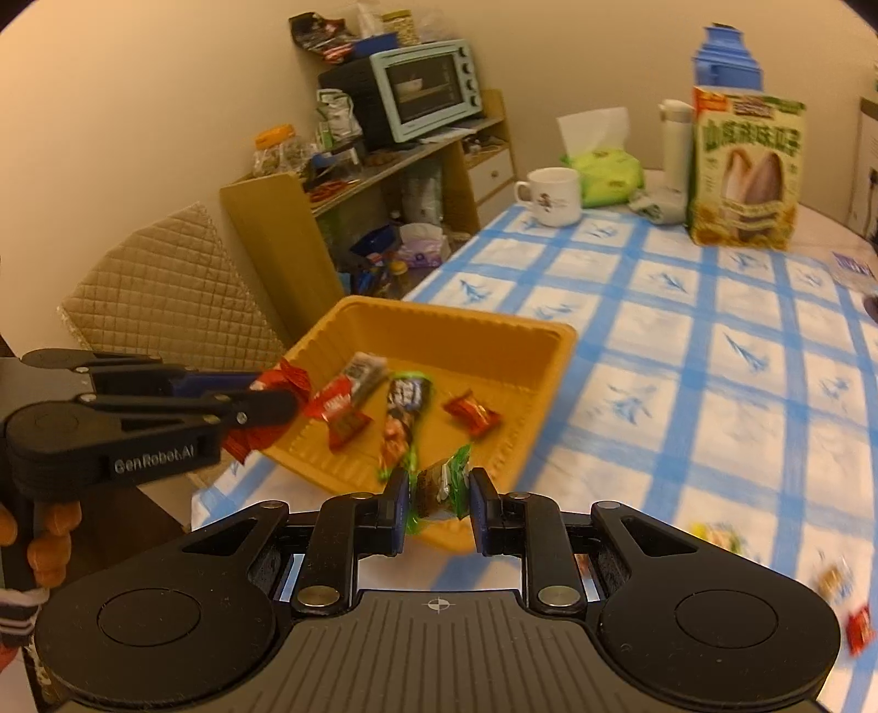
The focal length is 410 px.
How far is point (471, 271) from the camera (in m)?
0.568
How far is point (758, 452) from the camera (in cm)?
27.1
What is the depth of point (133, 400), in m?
0.127
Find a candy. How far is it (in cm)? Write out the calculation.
Pixel: (477, 417)
Edges: (457, 397), (489, 429)
Span in the image = √((489 − 457)² + (429 − 397)²) = 45 px
True span ≈ 4.0 cm
Depth = focal length × true span ÷ span in the image = 410 × 4.0 ÷ 45 = 36.4 cm
